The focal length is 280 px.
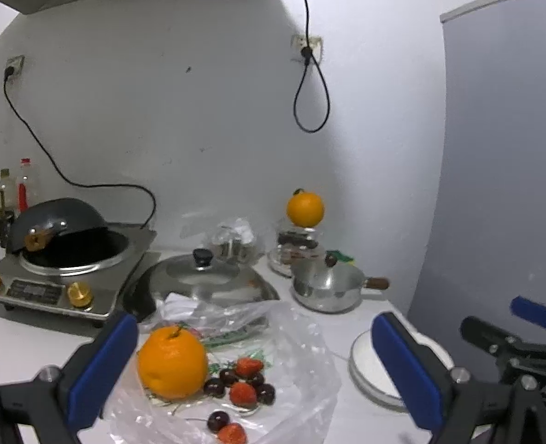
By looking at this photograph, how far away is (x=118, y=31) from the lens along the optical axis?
61.7cm

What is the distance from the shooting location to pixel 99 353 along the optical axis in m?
0.072

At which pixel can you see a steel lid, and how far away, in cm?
(203, 278), 52.1 cm

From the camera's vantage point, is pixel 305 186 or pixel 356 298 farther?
pixel 305 186

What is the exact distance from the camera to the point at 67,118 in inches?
25.90

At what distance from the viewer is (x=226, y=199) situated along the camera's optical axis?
0.806 metres

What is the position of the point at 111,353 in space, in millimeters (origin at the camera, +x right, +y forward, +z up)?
(-56, 79, -46)

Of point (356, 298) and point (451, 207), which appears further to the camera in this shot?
point (451, 207)

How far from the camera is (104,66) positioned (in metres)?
0.642

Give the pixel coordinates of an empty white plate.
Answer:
[362,364]

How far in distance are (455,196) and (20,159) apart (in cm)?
131.2

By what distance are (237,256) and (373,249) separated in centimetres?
47.5

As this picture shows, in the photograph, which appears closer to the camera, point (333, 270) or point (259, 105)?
point (333, 270)

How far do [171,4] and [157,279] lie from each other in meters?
0.787

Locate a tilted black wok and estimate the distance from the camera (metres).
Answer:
(67,215), 0.520 metres

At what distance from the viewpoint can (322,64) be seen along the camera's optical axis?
749mm

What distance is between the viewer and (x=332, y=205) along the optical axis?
0.861m

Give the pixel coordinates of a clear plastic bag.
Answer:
(291,403)

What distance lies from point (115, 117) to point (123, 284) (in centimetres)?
52.9

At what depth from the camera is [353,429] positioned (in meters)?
0.279

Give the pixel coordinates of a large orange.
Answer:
(172, 362)

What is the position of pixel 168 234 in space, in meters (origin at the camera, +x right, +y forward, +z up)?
(-0.312, 0.802, -0.035)
